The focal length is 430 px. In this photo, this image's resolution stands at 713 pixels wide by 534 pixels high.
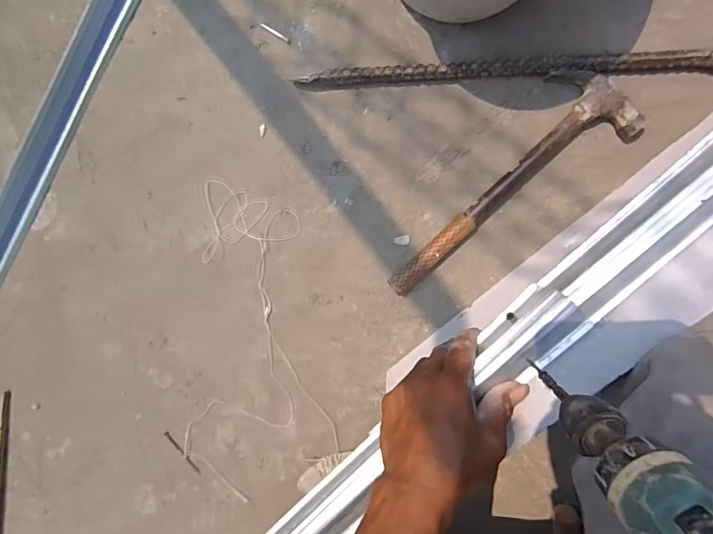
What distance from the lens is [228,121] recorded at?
1.824 ft

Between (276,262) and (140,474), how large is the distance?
14.92 inches

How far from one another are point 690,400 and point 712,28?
1.510ft

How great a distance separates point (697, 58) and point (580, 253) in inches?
12.75

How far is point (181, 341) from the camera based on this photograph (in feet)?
1.940

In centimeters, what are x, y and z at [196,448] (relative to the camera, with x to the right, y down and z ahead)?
(-22.9, 25.8, 60.4)

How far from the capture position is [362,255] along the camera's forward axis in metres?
0.562

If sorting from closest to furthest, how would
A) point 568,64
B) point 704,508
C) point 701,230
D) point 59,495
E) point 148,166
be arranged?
point 704,508 → point 701,230 → point 568,64 → point 148,166 → point 59,495

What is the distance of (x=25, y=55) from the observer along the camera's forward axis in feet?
1.838

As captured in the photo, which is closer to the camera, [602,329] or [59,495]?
[602,329]

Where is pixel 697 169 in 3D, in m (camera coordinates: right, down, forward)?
(0.259, -0.075, 0.344)

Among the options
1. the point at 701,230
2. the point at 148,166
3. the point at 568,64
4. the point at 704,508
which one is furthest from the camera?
the point at 148,166

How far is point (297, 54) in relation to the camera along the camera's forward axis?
21.37 inches

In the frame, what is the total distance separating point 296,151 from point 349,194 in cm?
8.9

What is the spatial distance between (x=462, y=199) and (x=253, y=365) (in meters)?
0.353

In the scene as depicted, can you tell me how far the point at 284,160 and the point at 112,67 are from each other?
0.867ft

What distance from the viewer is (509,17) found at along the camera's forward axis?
1.722 ft

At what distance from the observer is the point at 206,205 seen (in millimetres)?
563

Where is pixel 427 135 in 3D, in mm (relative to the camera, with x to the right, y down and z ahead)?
(87, -164, 540)

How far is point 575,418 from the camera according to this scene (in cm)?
27.5

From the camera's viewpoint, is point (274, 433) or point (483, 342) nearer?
point (483, 342)

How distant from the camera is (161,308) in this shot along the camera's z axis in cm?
58.2
